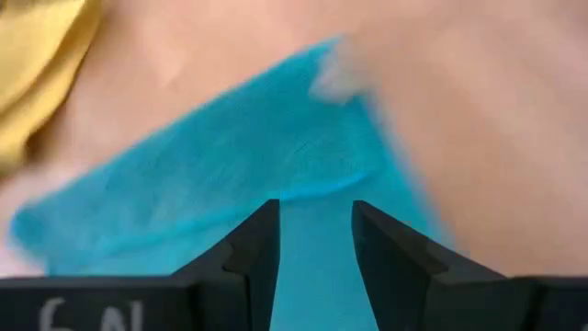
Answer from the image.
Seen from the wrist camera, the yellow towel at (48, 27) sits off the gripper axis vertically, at 78 mm up.
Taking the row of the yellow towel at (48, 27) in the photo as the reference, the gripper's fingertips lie below it.
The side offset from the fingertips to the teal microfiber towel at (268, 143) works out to 25 mm left.
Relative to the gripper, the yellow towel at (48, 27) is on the left.
